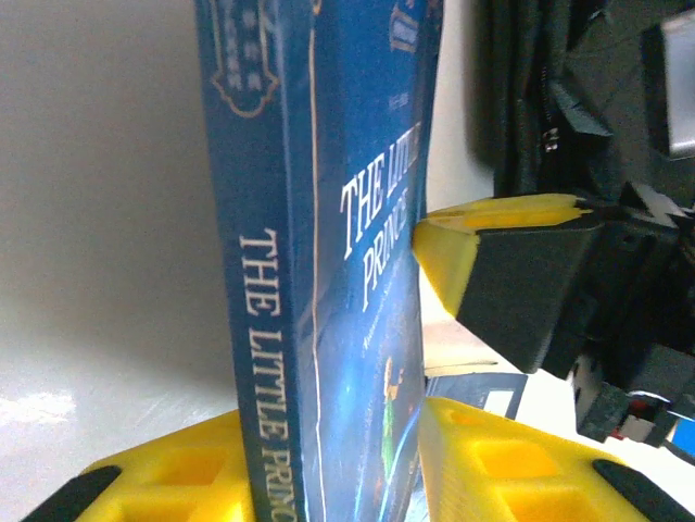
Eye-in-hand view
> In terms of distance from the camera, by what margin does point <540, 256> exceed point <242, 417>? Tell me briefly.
7.9 cm more distance.
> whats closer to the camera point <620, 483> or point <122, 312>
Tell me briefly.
It's point <620, 483>.
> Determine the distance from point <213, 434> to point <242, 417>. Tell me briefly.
About 2.4 cm.
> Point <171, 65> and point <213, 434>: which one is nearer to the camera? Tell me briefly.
Point <213, 434> is nearer the lens.
